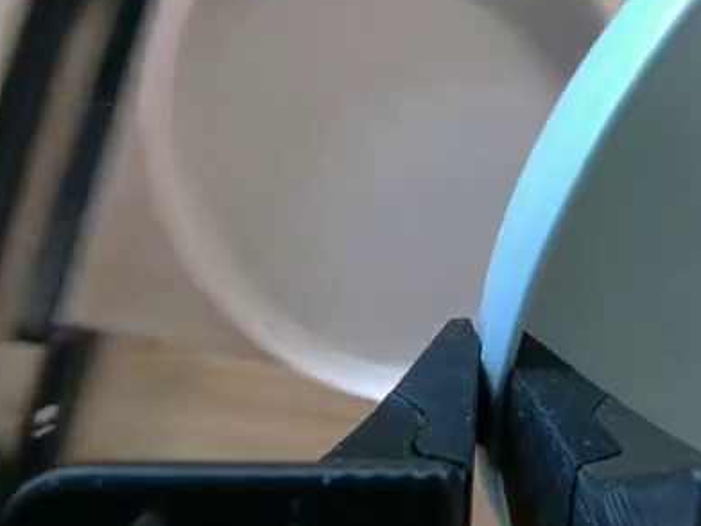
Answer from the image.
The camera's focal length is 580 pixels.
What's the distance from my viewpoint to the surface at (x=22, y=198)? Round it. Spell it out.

thirty-four centimetres

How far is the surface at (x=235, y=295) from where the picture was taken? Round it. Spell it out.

twenty-one centimetres

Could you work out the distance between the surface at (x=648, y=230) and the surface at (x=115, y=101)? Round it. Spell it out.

sixteen centimetres

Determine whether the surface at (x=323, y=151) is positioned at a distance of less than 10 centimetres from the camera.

no

